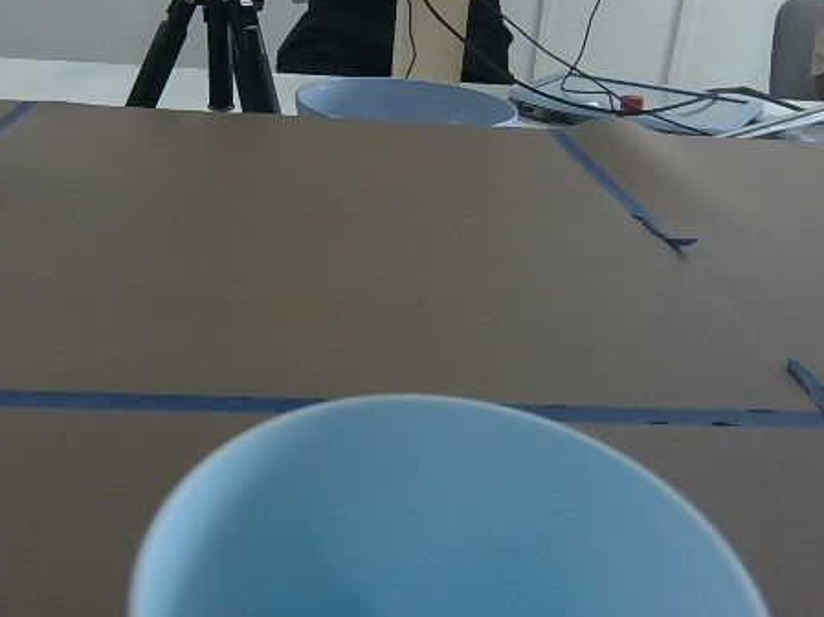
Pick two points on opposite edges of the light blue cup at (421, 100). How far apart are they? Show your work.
Physical span ~ 19.6 cm
Edge pixels: (296, 94), (512, 106)
Span in pixels = sqrt((512 - 296)**2 + (106 - 94)**2) = 216 px
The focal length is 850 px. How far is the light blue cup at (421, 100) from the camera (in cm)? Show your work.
Distance = focal length * physical span / span in pixels = 850 * 19.6 / 216 = 77.1 cm
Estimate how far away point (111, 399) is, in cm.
28.8
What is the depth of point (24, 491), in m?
0.244
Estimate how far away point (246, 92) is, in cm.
68.3
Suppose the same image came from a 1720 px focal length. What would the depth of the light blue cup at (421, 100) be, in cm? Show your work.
Distance = focal length * physical span / span in pixels = 1720 * 19.6 / 216 = 156.1 cm
